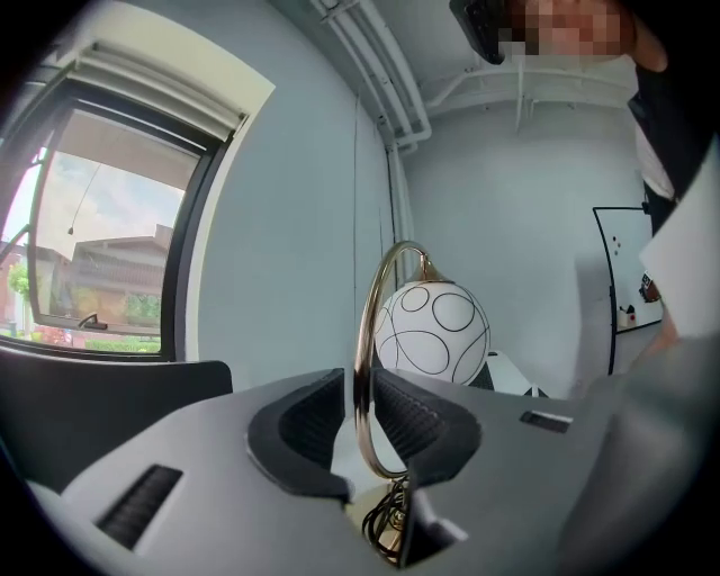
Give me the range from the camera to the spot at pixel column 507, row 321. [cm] 107.3
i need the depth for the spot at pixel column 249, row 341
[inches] 11.5
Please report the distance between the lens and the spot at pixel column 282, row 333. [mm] 370
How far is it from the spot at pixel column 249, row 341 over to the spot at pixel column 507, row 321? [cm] 159.2
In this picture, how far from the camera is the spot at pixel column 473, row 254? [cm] 123.0
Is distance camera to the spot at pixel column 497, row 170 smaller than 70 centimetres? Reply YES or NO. NO
